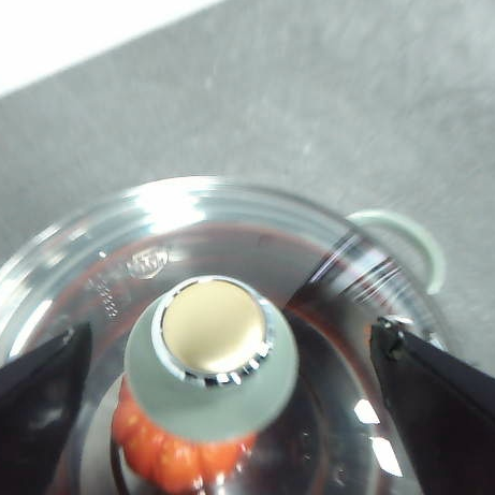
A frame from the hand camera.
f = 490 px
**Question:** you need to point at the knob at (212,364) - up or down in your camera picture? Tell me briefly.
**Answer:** In the gripper's camera frame, the direction toward the knob at (212,364) is down.

